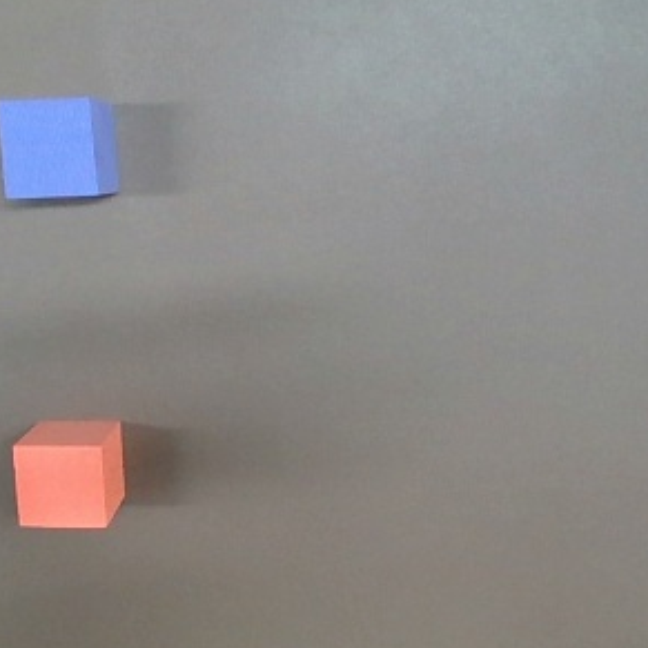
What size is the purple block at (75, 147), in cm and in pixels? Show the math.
Real size ≈ 7.6 cm
Edges: (0, 151), (118, 146)
Apparent size = √((118 - 0)² + (151 - 146)²) = 118 px
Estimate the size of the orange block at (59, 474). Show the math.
Real size ≈ 7.8 cm
Edges: (14, 474), (125, 474)
Apparent size = 125 - 14 = 111 px
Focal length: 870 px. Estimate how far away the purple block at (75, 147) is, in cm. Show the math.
Distance from the camera = focal length × real size / apparent size = 870 × 7.6 / 118 = 56.0 cm
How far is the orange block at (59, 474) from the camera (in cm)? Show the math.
Distance from the camera = focal length × real size / apparent size = 870 × 7.8 / 111 = 61.1 cm
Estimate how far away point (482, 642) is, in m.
0.686
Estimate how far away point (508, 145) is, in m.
0.590
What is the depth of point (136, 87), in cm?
58.6
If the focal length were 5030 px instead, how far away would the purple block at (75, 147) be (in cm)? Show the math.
Distance from the camera = focal length × real size / apparent size = 5030 × 7.6 / 118 = 324.0 cm
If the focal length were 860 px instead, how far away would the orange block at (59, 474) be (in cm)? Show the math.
Distance from the camera = focal length × real size / apparent size = 860 × 7.8 / 111 = 60.4 cm
